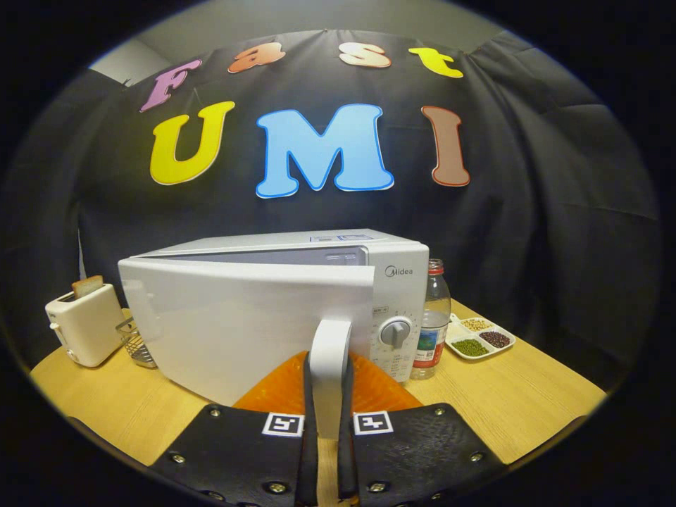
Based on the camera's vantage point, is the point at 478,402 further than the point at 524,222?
No

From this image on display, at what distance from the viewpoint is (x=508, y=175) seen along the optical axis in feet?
1.81

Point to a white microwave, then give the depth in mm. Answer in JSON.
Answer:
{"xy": [396, 271], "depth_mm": 250}

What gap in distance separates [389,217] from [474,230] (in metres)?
0.28

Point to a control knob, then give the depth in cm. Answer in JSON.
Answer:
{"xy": [395, 331], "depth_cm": 26.3}

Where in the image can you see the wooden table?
(505, 401)

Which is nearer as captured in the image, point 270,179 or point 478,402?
point 478,402

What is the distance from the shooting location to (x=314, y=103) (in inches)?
20.65

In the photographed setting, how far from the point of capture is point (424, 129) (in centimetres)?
54.0

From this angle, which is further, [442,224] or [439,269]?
[442,224]

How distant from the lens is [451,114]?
1.761ft

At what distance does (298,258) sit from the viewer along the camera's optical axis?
0.820ft

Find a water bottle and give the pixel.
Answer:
(434, 320)

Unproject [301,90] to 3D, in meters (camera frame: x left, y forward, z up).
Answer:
(0.100, 0.519, 0.566)

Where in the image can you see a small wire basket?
(137, 343)

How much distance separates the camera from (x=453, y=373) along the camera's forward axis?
297mm

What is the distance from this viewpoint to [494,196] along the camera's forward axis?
0.58m

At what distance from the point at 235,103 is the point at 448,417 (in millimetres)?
839

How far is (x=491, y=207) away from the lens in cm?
58.7

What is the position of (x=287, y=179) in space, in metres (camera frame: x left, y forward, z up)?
(0.127, 0.554, 0.217)

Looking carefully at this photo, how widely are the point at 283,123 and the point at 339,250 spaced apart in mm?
515

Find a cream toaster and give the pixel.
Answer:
[84, 324]

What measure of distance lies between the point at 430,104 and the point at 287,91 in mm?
438
